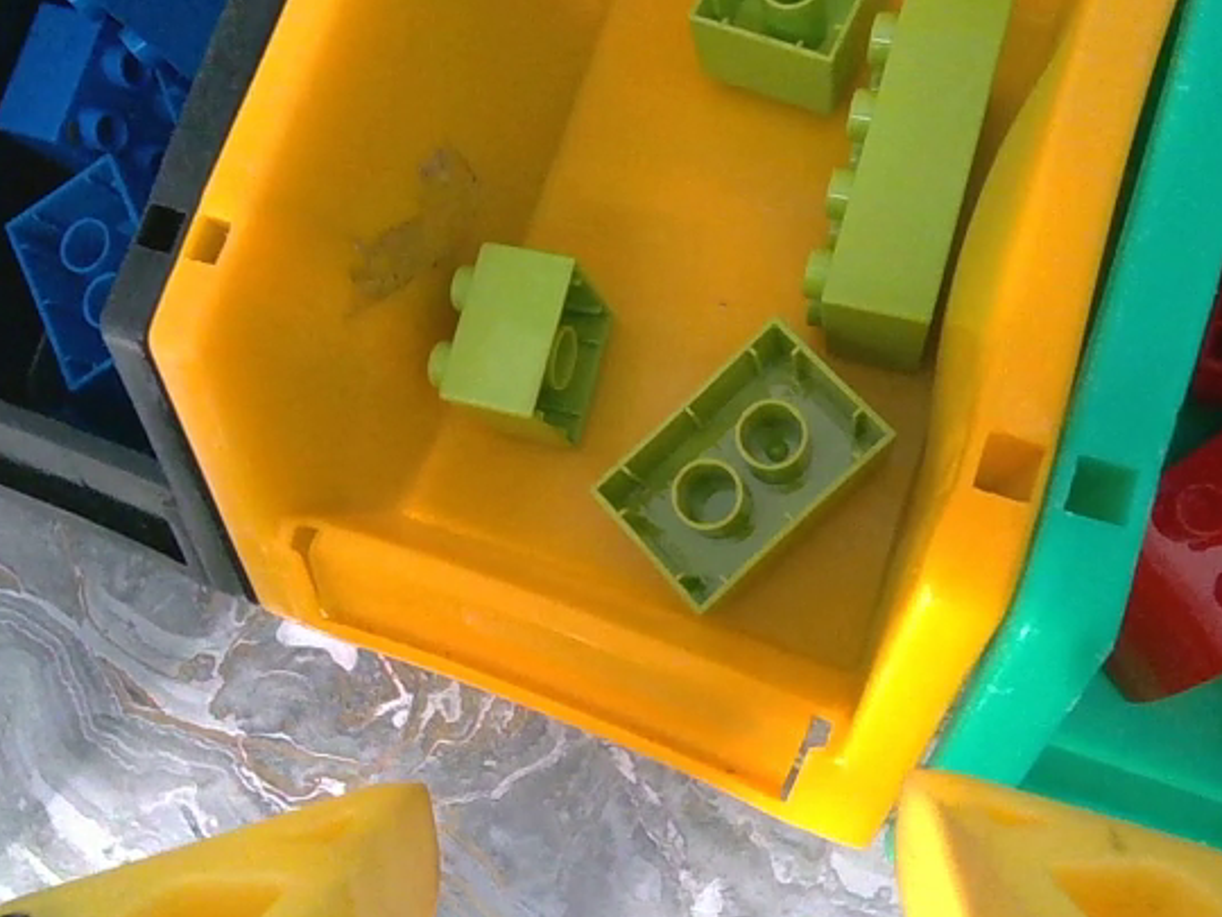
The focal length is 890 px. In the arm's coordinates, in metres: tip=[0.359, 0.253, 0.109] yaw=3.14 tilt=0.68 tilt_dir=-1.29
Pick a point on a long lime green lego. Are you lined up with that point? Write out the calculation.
Long lime green lego: pixel (872, 286)
Going straight down, the gripper lands at: (735, 767)
Gap right in the picture ~ 0.027 m
Gap up in the picture ~ 0.080 m
Picture right, in the arm's axes = (cos(yaw), sin(yaw)) = (cos(3.14), sin(3.14)) = (-1.000, 0.002)
Picture up, in the arm's axes = (-sin(yaw), cos(yaw)) = (-0.002, -1.000)
Move = gap right * picture right + gap up * picture up = 0.027 * (-1.000, 0.002) + 0.080 * (-0.002, -1.000) = (-0.027, -0.080) m
Goal = tip + move = (0.359, 0.253) + (-0.027, -0.080) = (0.332, 0.173) m
Length of the move = sqrt((-0.027)**2 + (-0.080)**2) = 0.084 m
Lined up (within 0.02 m)? 0.084 >= 0.02, so no
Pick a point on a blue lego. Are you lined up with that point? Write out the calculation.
Blue lego: pixel (73, 236)
Going straight down, the gripper lands at: (735, 767)
Gap right in the picture ~ -0.152 m
Gap up in the picture ~ 0.118 m
Picture right, in the arm's axes = (cos(yaw), sin(yaw)) = (cos(3.14), sin(3.14)) = (-1.000, 0.002)
Picture up, in the arm's axes = (-sin(yaw), cos(yaw)) = (-0.002, -1.000)
Move = gap right * picture right + gap up * picture up = -0.152 * (-1.000, 0.002) + 0.118 * (-0.002, -1.000) = (0.152, -0.118) m
Goal = tip + move = (0.359, 0.253) + (0.152, -0.118) = (0.511, 0.135) m
Length of the move = sqrt(0.152**2 + (-0.118)**2) = 0.192 m
Lined up (within 0.02 m)? 0.192 >= 0.02, so no
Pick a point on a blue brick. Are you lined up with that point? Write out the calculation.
Blue brick: pixel (82, 100)
Going straight down, the gripper lands at: (735, 767)
Gap right in the picture ~ -0.143 m
Gap up in the picture ~ 0.145 m
Picture right, in the arm's axes = (cos(yaw), sin(yaw)) = (cos(3.14), sin(3.14)) = (-1.000, 0.002)
Picture up, in the arm's axes = (-sin(yaw), cos(yaw)) = (-0.002, -1.000)
Move = gap right * picture right + gap up * picture up = -0.143 * (-1.000, 0.002) + 0.145 * (-0.002, -1.000) = (0.143, -0.145) m
Goal = tip + move = (0.359, 0.253) + (0.143, -0.145) = (0.502, 0.108) m
Length of the move = sqrt(0.143**2 + (-0.145)**2) = 0.204 m
Lined up (within 0.02 m)? 0.204 >= 0.02, so no
